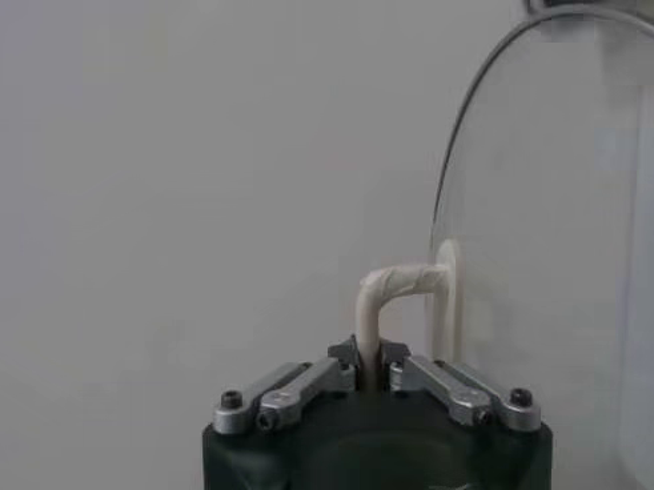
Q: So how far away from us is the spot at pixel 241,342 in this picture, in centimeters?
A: 60.0 centimeters
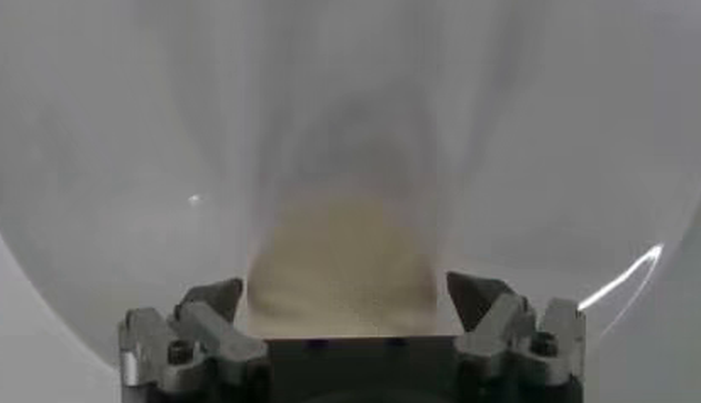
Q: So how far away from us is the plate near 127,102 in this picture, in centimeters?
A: 22.7 centimeters
